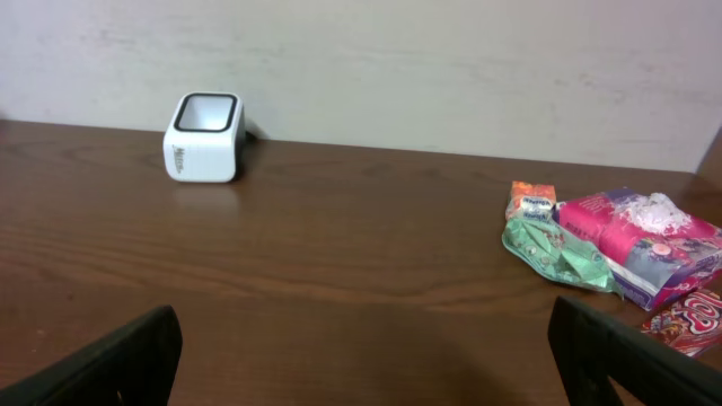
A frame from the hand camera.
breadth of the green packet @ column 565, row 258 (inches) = 2
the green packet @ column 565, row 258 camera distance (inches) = 13
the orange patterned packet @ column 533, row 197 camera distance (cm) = 44
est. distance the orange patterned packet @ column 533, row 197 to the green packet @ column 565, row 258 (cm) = 12
